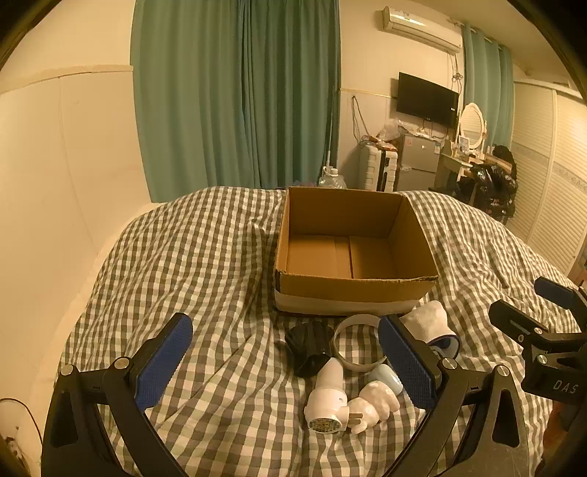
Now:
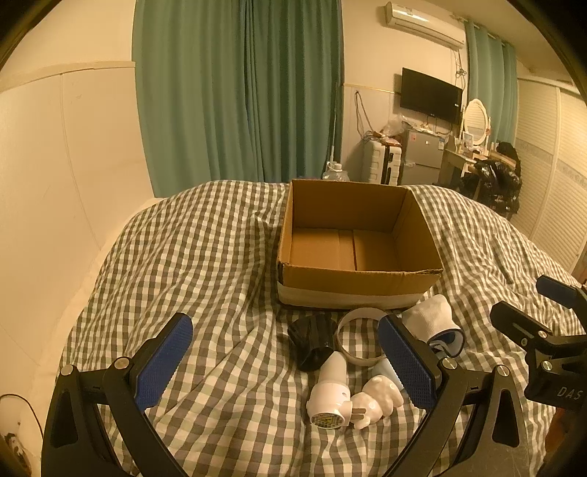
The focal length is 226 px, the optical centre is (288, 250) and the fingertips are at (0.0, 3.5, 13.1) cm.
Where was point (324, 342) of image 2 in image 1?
[321, 348]
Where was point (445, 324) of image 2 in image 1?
[441, 330]
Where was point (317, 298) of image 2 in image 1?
[314, 305]
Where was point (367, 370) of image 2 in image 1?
[364, 375]
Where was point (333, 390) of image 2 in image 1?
[330, 395]
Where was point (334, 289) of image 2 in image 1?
[330, 296]
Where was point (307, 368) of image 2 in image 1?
[304, 374]
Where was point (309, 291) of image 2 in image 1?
[306, 299]
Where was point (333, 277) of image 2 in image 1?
[329, 284]
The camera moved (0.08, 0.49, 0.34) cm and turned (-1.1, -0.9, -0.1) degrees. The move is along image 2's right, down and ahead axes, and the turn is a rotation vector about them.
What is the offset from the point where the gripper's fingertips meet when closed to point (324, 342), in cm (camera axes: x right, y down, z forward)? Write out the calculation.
Same point in image 1: (321, 348)
Lens distortion: small
Corrected for the turn = (321, 348) rotated by (1.1, 0.9, 0.1) degrees = (324, 343)
Parallax in y = 343 - 342 = 1 px, too small to triangulate
Depth by eye ≈ 25.3 cm
Right of the camera ≈ 4.3 cm
Down from the camera ≈ 11.0 cm
Offset = (right, down, depth) - fingertips = (4.3, 11.0, 25.3) - (0.0, 3.5, 13.1) = (4.3, 7.5, 12.2) cm
Would the fingertips close on that exact spot? no
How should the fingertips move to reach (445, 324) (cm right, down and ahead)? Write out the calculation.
Same point in image 1: (441, 330)
Lens distortion: too large to triangulate
Depth by eye ≈ 23.1 cm
Right of the camera ≈ 20.5 cm
Down from the camera ≈ 9.7 cm
Offset = (right, down, depth) - fingertips = (20.5, 9.7, 23.1) - (0.0, 3.5, 13.1) = (20.5, 6.2, 10.0) cm
Would the fingertips close on that exact spot? no
